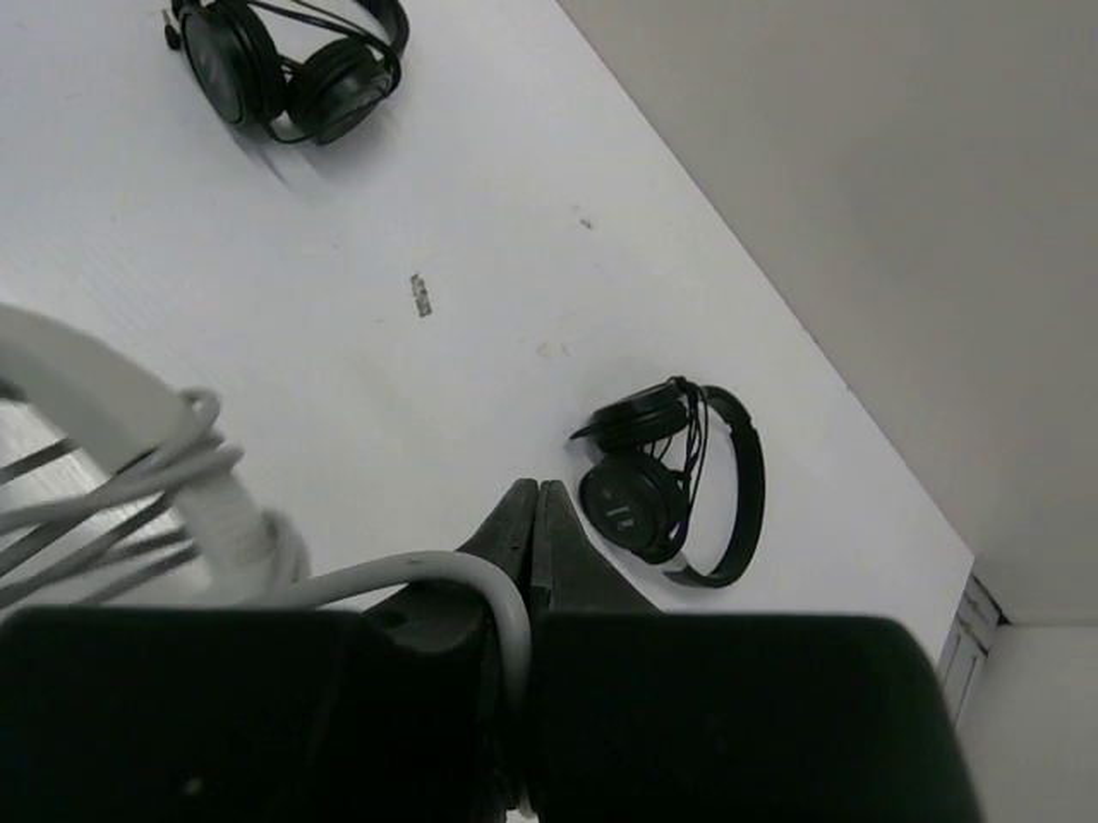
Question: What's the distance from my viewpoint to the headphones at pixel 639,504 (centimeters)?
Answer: 44 cm.

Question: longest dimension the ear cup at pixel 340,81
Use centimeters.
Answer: 6 cm.

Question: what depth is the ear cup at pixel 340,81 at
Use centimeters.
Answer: 41 cm.

